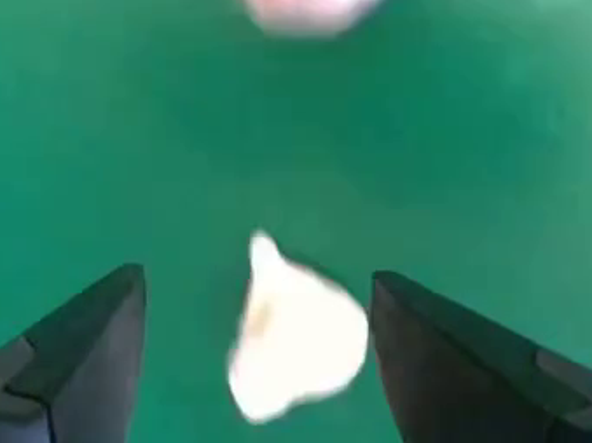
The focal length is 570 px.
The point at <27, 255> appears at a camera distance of 6in.
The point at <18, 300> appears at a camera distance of 7in.
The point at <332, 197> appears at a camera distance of 5in.
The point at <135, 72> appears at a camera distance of 5in.
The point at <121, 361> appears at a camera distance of 3in.
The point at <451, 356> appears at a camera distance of 3in.
